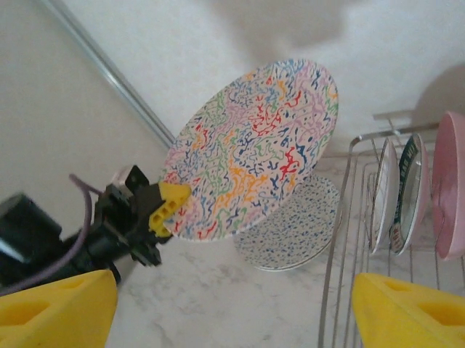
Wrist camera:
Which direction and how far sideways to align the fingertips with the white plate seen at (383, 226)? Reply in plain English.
Roughly 7.5 inches to the right for the white plate seen at (383, 226).
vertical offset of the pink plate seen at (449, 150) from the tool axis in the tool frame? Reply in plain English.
The gripper's vertical error to the pink plate seen at (449, 150), expressed in its own frame, is 1.7 inches down.
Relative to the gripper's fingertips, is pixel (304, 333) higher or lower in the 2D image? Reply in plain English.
Pixel (304, 333) is lower in the 2D image.
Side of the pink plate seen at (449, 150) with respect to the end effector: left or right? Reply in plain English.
Right, I think.
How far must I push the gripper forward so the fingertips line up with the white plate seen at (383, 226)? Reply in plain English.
The white plate seen at (383, 226) is 9.4 inches ahead.
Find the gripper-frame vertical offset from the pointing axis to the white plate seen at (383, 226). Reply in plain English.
In the gripper's own frame, the vertical correction needed to align with the white plate seen at (383, 226) is 5.5 inches down.
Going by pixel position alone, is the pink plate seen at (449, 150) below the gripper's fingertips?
No.
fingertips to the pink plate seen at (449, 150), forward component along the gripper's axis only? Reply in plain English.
Looks like 10.1 inches.
